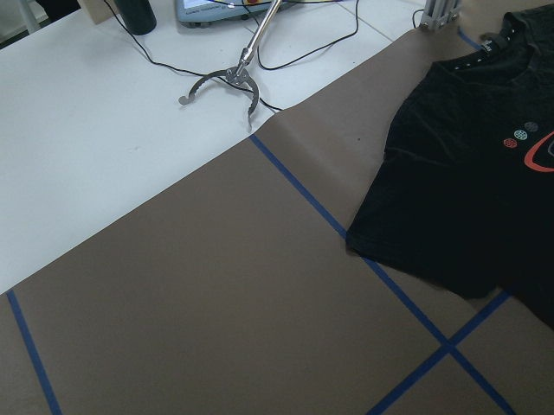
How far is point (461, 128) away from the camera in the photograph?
0.59 m

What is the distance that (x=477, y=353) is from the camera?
45.2cm

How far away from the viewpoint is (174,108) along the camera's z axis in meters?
0.81

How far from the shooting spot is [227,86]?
2.712ft

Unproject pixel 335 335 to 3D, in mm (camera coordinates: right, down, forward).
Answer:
(68, 148, 475)

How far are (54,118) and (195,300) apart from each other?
0.57m

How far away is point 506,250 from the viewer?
1.629 ft

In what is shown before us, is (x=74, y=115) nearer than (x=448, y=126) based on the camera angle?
No

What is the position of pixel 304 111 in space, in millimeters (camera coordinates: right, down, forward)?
(42, -156, 639)

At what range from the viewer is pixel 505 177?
1.805ft

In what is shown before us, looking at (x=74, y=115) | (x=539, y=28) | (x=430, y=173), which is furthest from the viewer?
(x=74, y=115)

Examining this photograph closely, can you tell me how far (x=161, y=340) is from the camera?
1.613 feet

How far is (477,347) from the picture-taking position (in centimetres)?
45.5

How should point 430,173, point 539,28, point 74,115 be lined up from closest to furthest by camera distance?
point 430,173, point 539,28, point 74,115

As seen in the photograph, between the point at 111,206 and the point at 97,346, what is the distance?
290 mm

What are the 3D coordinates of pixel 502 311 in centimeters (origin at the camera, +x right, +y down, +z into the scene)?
(26.4, 12.0, 47.1)

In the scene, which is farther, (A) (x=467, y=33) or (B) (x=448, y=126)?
(A) (x=467, y=33)

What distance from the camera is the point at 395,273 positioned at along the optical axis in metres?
0.50

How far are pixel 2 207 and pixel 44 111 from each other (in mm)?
230

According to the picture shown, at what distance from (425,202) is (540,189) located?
0.500ft

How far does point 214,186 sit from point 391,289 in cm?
28.4

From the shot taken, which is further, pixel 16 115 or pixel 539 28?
pixel 16 115

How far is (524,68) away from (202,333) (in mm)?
626
